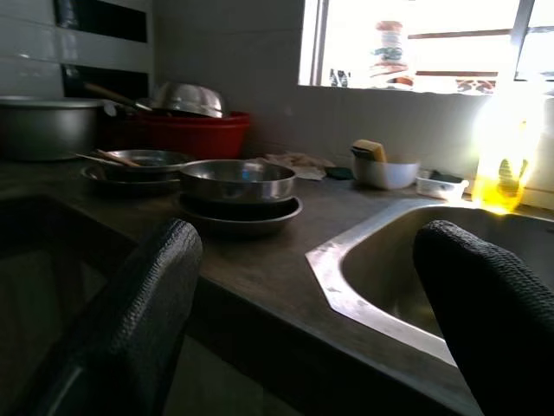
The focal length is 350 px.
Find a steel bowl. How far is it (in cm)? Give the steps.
Location: (202, 182)
Edge pixels: (180, 178), (294, 185)
Apparent span = √((294 − 180)² + (185 − 178)²) = 114 px
Actual span ≈ 13.7 cm
Depth = focal length × actual span ÷ apparent span = 350 × 13.7 ÷ 114 = 42.1 cm
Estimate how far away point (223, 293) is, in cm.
30.4
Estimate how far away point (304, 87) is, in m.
0.893
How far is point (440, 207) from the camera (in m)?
0.616
